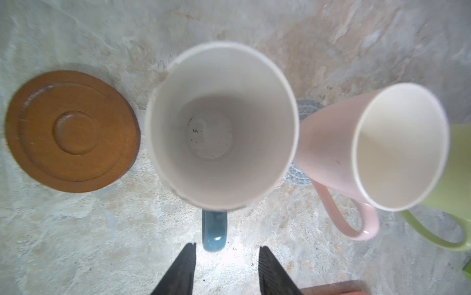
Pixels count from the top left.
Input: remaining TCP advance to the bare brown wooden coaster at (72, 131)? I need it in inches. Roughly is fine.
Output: 4
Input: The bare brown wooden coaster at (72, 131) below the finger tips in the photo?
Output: no
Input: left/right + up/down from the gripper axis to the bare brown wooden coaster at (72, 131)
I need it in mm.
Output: left: 155, up: 33
